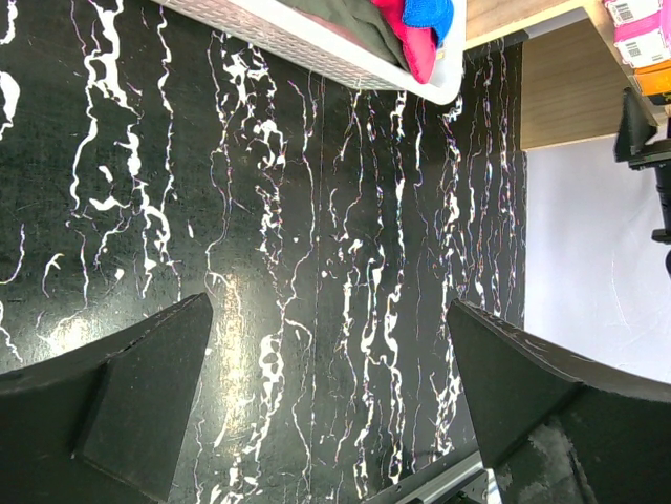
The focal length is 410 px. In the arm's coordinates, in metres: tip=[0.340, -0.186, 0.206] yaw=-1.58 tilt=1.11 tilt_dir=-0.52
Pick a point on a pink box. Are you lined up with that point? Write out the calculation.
Pink box: pixel (644, 39)
Spot straight below the gripper: (141, 287)
Error right in the picture ≈ 0.316 m
Error up in the picture ≈ 0.212 m
Picture right, in the arm's axes = (cos(yaw), sin(yaw)) = (cos(-1.58), sin(-1.58)) = (-0.009, -1.000)
Picture up, in the arm's axes = (-sin(yaw), cos(yaw)) = (1.000, -0.009)
Move = error right × picture right + error up × picture up = 0.316 × (-0.009, -1.000) + 0.212 × (1.000, -0.009) = (0.209, -0.318) m
Goal = tip + move = (0.340, -0.186) + (0.209, -0.318) = (0.549, -0.504) m
Length of the move = √(0.209² + (-0.318)²) = 0.381 m
Lined up (within 0.02 m)? 0.381 ≥ 0.02, so no
